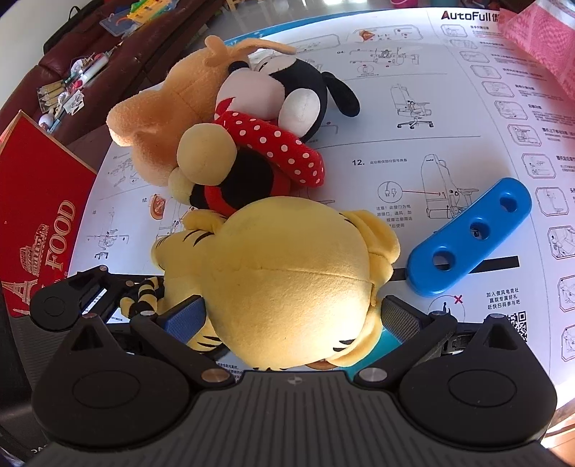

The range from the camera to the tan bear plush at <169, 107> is 216 mm.
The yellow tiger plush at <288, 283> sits 113 mm from the camera.
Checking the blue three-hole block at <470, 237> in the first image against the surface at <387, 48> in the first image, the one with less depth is the blue three-hole block at <470, 237> in the first image.
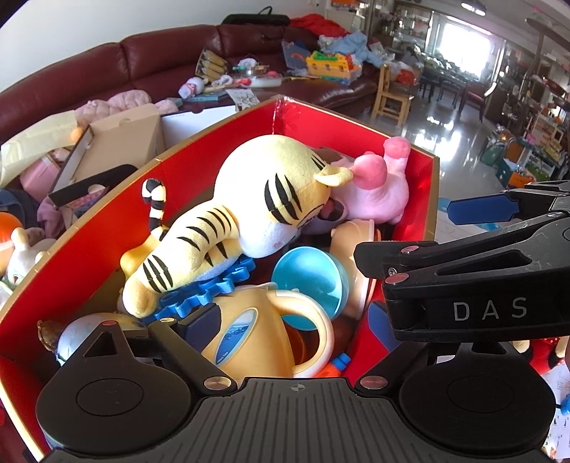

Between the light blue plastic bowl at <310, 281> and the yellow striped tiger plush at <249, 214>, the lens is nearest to the yellow striped tiger plush.
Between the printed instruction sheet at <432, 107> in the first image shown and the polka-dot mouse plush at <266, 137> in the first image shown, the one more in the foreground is the polka-dot mouse plush.
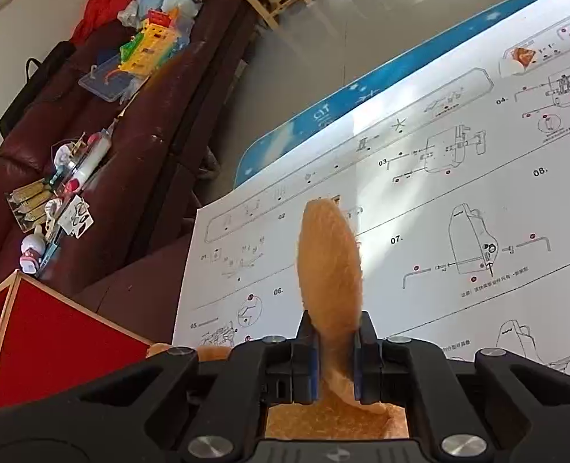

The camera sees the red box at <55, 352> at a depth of 386 mm.
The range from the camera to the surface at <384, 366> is 97 mm.
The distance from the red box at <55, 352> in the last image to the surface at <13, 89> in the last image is 2283 mm.
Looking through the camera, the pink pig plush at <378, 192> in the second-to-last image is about 261 mm away.
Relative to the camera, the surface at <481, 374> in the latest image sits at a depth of 78 mm.
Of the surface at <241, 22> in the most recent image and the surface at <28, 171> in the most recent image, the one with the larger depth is the surface at <241, 22> in the most recent image.
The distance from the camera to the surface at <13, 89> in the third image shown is 2011 mm.
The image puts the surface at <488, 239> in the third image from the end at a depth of 161 mm.
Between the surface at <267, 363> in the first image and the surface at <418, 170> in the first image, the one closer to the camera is the surface at <267, 363> in the first image.
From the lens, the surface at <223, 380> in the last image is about 79 mm away.
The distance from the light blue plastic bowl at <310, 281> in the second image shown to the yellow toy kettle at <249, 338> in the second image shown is 80 mm.
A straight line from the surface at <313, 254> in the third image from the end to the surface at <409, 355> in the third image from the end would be 63 mm long.
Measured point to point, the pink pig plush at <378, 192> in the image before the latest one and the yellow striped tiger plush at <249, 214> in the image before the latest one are 142 mm apart.
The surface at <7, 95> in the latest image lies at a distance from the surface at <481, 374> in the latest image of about 2601 mm.
